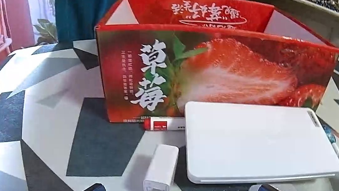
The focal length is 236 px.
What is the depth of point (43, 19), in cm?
77.4
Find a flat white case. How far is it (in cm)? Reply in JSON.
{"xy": [257, 141], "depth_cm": 23.8}
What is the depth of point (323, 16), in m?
0.922
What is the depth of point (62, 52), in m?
0.460
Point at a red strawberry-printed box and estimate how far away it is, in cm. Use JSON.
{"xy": [210, 69], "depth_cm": 25.3}
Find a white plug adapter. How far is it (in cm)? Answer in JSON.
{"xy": [159, 173], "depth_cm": 20.1}
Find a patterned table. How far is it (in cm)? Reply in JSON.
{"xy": [27, 122], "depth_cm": 28.2}
